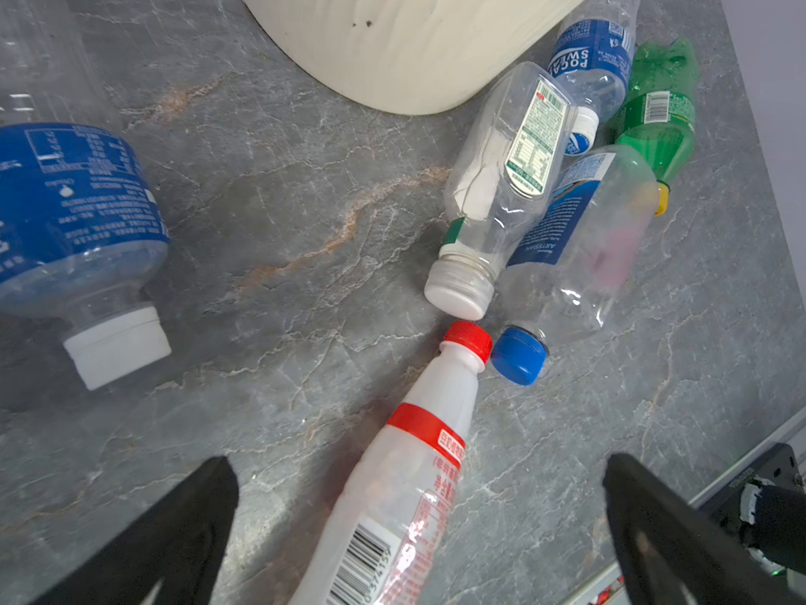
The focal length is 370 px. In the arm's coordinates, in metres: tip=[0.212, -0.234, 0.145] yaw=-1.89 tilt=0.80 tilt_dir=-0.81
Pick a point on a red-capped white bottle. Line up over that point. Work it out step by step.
Red-capped white bottle: at (384, 529)
Spot straight below the gripper: (304, 414)
Error right in the picture ≈ 0.027 m
Error up in the picture ≈ -0.041 m
Picture right, in the arm's axes = (cos(yaw), sin(yaw)) = (cos(-1.89), sin(-1.89)) = (-0.314, -0.949)
Picture up, in the arm's axes = (-sin(yaw), cos(yaw)) = (0.949, -0.314)
Move = error right × picture right + error up × picture up = 0.027 × (-0.314, -0.949) + (-0.041) × (0.949, -0.314) = (-0.047, -0.013) m
Target = tip + move = (0.212, -0.234) + (-0.047, -0.013) = (0.165, -0.247) m
Distance to move = √((-0.047)² + (-0.013)²) = 0.049 m
Lined up already (within 0.02 m)? 0.049 ≥ 0.02, so no
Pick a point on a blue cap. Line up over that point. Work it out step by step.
Blue cap: at (521, 353)
Spot straight below the gripper: (304, 414)
Error right in the picture ≈ 0.118 m
Error up in the picture ≈ 0.031 m
Picture right, in the arm's axes = (cos(yaw), sin(yaw)) = (cos(-1.89), sin(-1.89)) = (-0.314, -0.949)
Picture up, in the arm's axes = (-sin(yaw), cos(yaw)) = (0.949, -0.314)
Move = error right × picture right + error up × picture up = 0.118 × (-0.314, -0.949) + 0.031 × (0.949, -0.314) = (-0.008, -0.122) m
Target = tip + move = (0.212, -0.234) + (-0.008, -0.122) = (0.204, -0.356) m
Distance to move = √((-0.008)² + (-0.122)²) = 0.122 m
Lined up already (within 0.02 m)? 0.122 ≥ 0.02, so no
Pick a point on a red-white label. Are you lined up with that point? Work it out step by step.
Red-white label: at (410, 418)
Spot straight below the gripper: (304, 414)
Error right in the picture ≈ 0.049 m
Error up in the picture ≈ -0.001 m
Picture right, in the arm's axes = (cos(yaw), sin(yaw)) = (cos(-1.89), sin(-1.89)) = (-0.314, -0.949)
Picture up, in the arm's axes = (-sin(yaw), cos(yaw)) = (0.949, -0.314)
Move = error right × picture right + error up × picture up = 0.049 × (-0.314, -0.949) + (-0.001) × (0.949, -0.314) = (-0.016, -0.046) m
Target = tip + move = (0.212, -0.234) + (-0.016, -0.046) = (0.196, -0.280) m
Distance to move = √((-0.016)² + (-0.046)²) = 0.049 m
Lined up (within 0.02 m)? 0.049 ≥ 0.02, so no
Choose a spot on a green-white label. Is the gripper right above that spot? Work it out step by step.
Green-white label: at (528, 164)
Spot straight below the gripper: (304, 414)
Error right in the picture ≈ 0.115 m
Error up in the picture ≈ 0.138 m
Picture right, in the arm's axes = (cos(yaw), sin(yaw)) = (cos(-1.89), sin(-1.89)) = (-0.314, -0.949)
Picture up, in the arm's axes = (-sin(yaw), cos(yaw)) = (0.949, -0.314)
Move = error right × picture right + error up × picture up = 0.115 × (-0.314, -0.949) + 0.138 × (0.949, -0.314) = (0.095, -0.152) m
Target = tip + move = (0.212, -0.234) + (0.095, -0.152) = (0.307, -0.386) m
Distance to move = √(0.095² + (-0.152)²) = 0.179 m
Lined up (within 0.02 m)? 0.179 ≥ 0.02, so no
